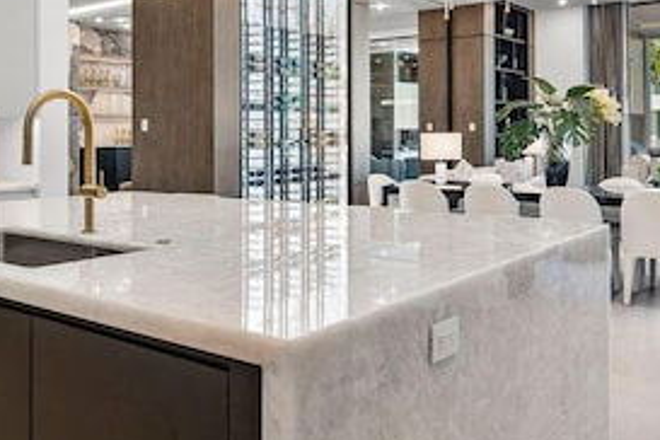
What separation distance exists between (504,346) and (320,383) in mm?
796

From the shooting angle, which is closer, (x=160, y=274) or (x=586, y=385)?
(x=160, y=274)

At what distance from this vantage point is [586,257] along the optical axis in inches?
96.9

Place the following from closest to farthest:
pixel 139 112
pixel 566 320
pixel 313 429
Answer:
pixel 313 429 < pixel 566 320 < pixel 139 112

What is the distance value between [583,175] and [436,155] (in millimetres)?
5465

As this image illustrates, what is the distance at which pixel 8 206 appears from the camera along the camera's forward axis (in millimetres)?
2877

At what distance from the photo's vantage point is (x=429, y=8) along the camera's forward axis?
1229 centimetres

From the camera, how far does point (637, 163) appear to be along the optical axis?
31.9ft

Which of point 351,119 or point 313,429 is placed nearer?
point 313,429

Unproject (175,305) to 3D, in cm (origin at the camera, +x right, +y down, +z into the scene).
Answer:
(-27, 15, 134)

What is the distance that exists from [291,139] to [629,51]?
770 centimetres

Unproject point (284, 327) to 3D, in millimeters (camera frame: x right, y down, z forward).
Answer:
(-78, 164, 1224)

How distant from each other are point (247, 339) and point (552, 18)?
43.7 feet

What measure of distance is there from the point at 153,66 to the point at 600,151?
28.4 feet

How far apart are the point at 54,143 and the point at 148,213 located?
259 centimetres

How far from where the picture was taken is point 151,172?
7114 millimetres

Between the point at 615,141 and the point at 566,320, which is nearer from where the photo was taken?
the point at 566,320

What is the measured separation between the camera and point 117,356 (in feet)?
4.52

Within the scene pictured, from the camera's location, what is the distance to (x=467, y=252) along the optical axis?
6.57 ft

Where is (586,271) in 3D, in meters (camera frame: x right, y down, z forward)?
(0.73, 0.14, 2.47)

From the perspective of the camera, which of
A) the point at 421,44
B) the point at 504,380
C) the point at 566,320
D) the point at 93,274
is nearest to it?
the point at 93,274

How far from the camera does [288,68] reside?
25.3 feet

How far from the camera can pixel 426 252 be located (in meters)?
1.98
